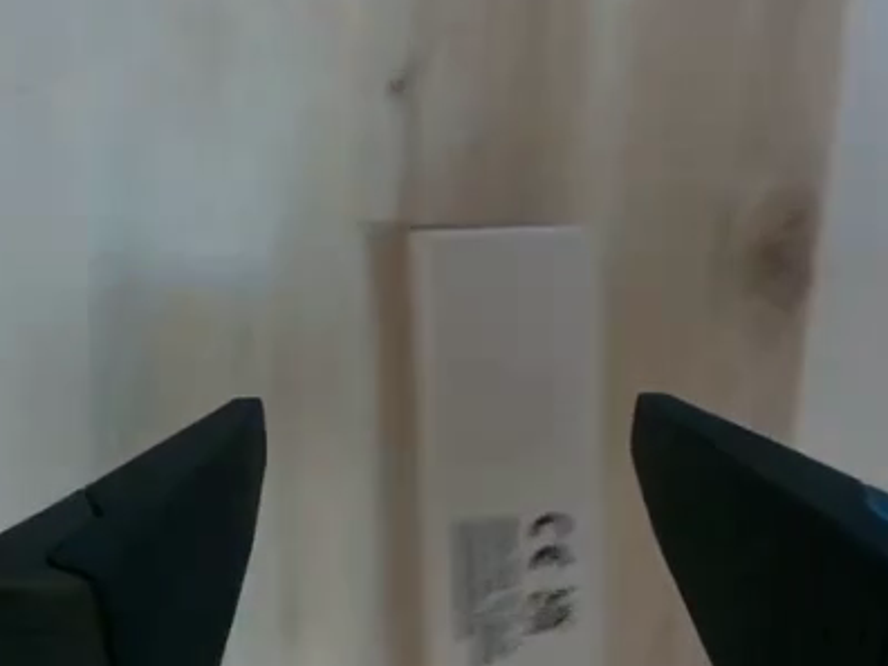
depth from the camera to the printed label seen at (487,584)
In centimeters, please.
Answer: 12.6 centimeters
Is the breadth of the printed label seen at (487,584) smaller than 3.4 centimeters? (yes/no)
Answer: Yes
